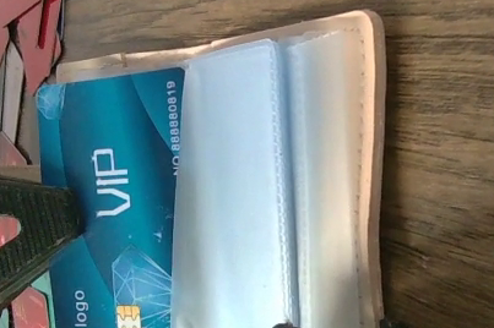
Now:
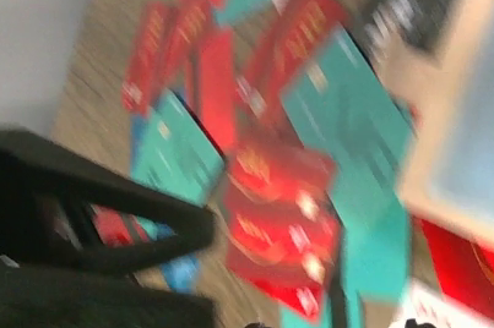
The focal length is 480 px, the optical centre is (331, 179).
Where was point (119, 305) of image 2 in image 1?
moved
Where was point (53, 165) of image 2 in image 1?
moved
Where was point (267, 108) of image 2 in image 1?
hidden
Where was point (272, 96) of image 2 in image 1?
hidden
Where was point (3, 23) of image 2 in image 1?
out of view
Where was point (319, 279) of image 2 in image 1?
out of view
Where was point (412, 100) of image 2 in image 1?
hidden
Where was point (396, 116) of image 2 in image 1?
hidden
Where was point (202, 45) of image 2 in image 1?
out of view
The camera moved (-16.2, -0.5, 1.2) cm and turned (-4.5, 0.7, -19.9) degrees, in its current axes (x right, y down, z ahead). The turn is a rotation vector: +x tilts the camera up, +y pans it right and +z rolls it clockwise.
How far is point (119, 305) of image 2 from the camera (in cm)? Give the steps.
Match in image 1: it moved, so can't triangulate
Depth ≈ 11.9 cm
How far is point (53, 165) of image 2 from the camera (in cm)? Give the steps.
Match in image 1: it moved, so can't triangulate
Depth ≈ 15.1 cm
